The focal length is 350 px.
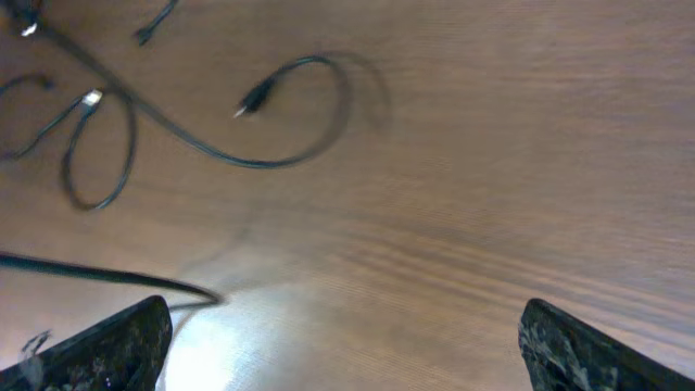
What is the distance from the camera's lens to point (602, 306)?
0.24m

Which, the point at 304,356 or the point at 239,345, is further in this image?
the point at 239,345

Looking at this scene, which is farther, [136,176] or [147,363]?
[136,176]

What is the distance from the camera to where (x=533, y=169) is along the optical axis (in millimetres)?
267

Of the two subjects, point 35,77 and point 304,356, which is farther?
point 35,77

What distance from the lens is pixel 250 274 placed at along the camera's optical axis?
0.36 m

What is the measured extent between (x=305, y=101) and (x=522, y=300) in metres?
0.26

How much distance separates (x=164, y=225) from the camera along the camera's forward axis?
41.7cm

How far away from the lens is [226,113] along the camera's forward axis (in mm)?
399

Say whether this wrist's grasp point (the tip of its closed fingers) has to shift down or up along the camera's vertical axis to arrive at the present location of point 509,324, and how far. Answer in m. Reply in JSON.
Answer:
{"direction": "down", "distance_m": 0.062}

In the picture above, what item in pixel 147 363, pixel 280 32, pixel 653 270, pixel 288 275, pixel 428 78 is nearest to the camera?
pixel 147 363

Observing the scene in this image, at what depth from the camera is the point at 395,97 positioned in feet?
1.05

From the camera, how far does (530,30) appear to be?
27.9 cm

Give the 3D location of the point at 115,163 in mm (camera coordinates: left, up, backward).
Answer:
(307, 41, -468)

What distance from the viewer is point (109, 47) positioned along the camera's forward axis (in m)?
0.51

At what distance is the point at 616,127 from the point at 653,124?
0.068ft

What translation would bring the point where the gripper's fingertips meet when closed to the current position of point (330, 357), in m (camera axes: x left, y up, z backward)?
(0.012, -0.112, -0.219)

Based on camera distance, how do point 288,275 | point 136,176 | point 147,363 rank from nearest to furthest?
point 147,363 < point 288,275 < point 136,176

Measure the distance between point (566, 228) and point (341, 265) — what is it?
18.1 centimetres

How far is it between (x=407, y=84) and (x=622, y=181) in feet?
0.59

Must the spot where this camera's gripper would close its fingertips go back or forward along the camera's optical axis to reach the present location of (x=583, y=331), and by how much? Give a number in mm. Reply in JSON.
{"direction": "back", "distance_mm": 22}

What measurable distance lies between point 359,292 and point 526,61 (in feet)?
0.77

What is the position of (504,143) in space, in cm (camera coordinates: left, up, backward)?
(-12.6, 3.9, -27.7)

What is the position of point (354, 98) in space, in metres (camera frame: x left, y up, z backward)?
(-0.010, 0.091, -0.336)

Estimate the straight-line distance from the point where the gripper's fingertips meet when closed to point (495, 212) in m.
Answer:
0.21

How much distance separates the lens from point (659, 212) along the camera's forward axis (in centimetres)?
23.3

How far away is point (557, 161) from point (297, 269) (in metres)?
0.24
